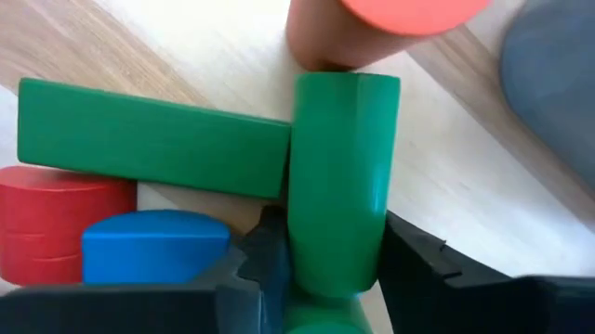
Where would the red disc be in the camera's coordinate system (x right, y down, z forward)? Give x, y, z in centimetres. -> (-7.0, 1.4, 8.1)
Suppose the camera sits at the origin with axes x right, y down, z forward. Where, in centimetres, is the green bar? -> (-4.3, -0.8, 8.4)
